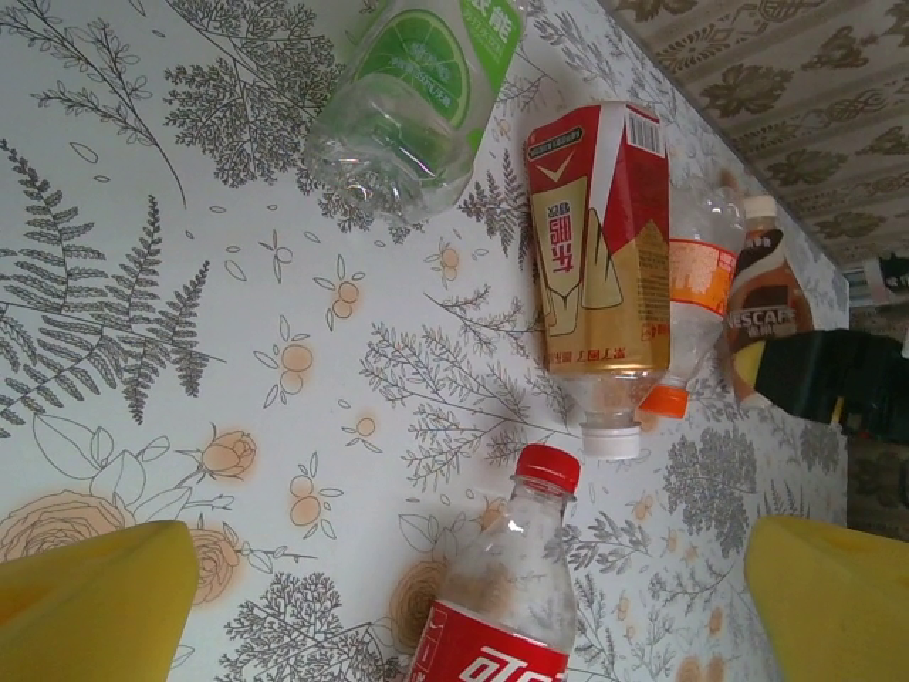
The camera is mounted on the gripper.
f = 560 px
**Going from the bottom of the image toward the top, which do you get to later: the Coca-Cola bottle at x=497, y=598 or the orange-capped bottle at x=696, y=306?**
the orange-capped bottle

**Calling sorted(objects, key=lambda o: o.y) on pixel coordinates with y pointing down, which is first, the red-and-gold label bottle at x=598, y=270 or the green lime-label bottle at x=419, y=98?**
the green lime-label bottle

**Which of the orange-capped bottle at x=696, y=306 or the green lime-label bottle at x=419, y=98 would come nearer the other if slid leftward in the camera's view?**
the orange-capped bottle

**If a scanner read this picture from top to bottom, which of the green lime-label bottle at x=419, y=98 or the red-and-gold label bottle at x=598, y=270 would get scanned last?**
the red-and-gold label bottle

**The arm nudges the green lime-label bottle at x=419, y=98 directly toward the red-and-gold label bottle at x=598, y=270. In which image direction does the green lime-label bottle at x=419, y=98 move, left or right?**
right

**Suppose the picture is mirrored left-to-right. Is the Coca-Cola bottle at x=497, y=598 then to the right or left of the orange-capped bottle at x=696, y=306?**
right

